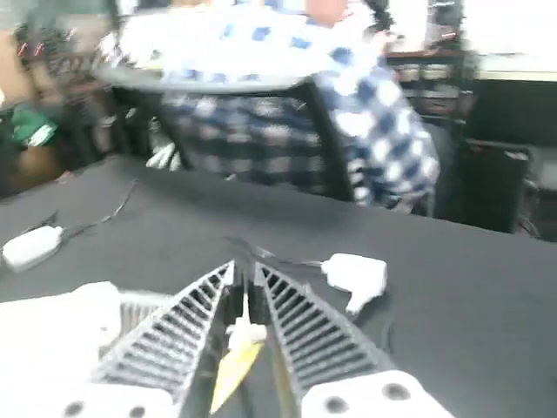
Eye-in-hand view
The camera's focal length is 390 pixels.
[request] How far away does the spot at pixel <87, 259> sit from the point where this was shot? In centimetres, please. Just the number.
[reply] 45.5
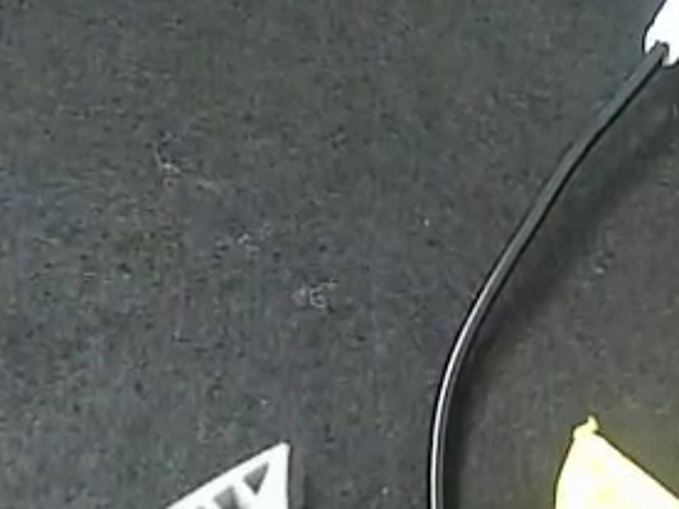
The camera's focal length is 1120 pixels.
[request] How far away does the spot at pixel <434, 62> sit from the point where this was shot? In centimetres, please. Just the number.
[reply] 23.5
